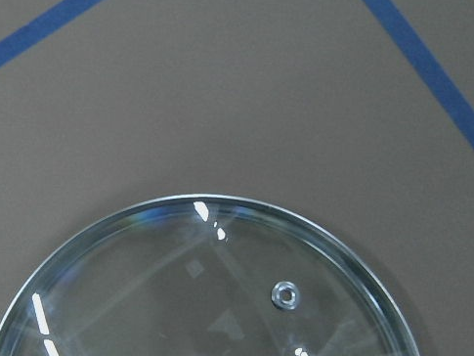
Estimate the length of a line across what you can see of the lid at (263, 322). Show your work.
Actual size: about 16.9 cm
Edge pixels: (2, 322), (405, 322)
Size in the image = 405 - 2 = 403 px
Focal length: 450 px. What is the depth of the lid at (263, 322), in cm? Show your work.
Distance = focal length * actual size / size in the image = 450 * 16.9 / 403 = 18.9 cm
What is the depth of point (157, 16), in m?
0.20
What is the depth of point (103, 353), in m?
0.20
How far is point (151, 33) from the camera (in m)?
0.20
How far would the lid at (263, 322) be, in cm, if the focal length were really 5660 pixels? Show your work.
Distance = focal length * actual size / size in the image = 5660 * 16.9 / 403 = 237.4 cm
